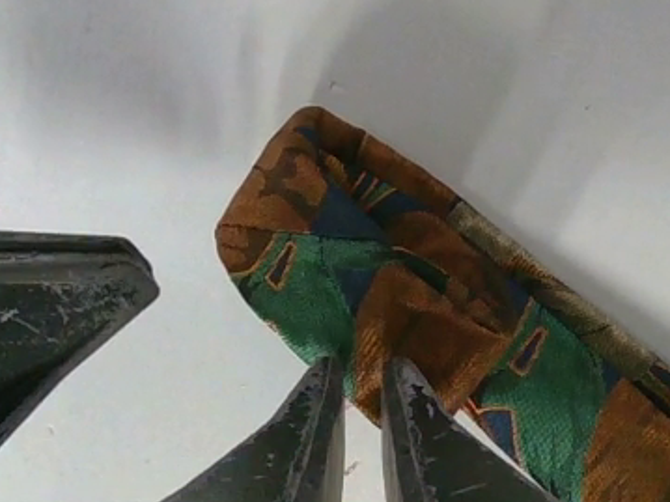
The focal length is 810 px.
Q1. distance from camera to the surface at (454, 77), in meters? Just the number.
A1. 0.170

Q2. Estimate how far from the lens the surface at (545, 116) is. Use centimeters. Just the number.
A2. 16.2

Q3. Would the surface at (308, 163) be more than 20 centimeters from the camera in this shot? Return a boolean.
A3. False

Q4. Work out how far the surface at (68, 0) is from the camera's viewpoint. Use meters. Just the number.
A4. 0.217

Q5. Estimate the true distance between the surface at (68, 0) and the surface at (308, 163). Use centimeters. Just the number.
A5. 9.9

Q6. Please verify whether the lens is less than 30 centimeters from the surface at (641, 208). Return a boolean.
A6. True

